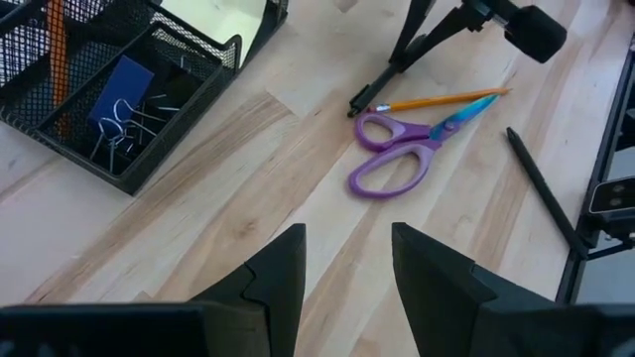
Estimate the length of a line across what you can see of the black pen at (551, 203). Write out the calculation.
Physical size: about 14.5 cm
Endpoints: (507, 129), (585, 259)
Size in pixels = sqrt((585 - 507)^2 + (259 - 129)^2) = 152 px
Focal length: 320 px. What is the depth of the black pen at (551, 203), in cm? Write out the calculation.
Distance = focal length * physical size / size in pixels = 320 * 14.5 / 152 = 30.5 cm
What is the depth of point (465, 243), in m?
0.28
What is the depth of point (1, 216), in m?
0.19
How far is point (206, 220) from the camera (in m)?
0.22
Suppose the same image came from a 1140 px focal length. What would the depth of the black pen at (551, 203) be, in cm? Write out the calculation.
Distance = focal length * physical size / size in pixels = 1140 * 14.5 / 152 = 108.8 cm
